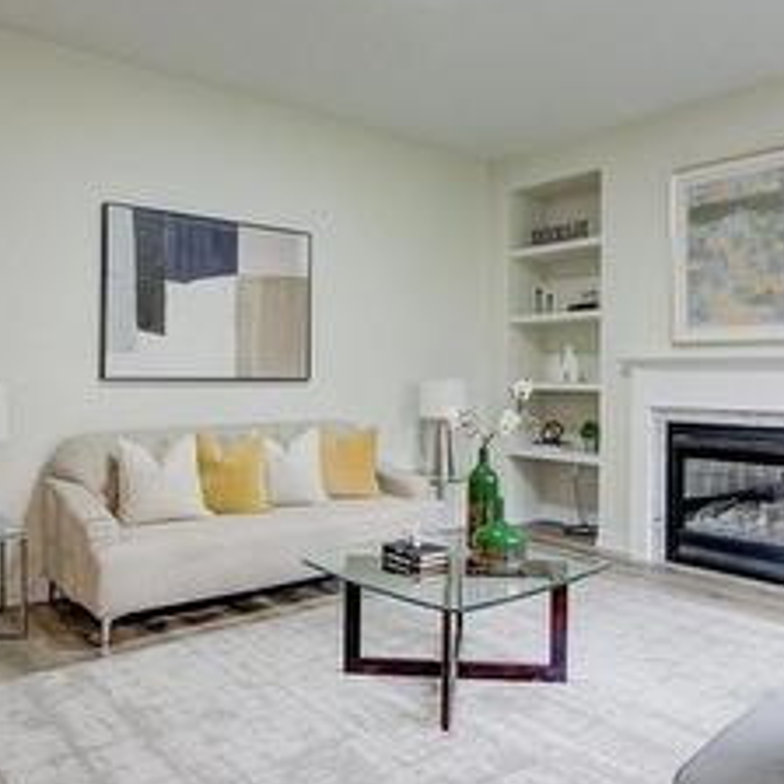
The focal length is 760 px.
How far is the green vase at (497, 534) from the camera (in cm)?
270.3
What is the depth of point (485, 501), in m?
2.746
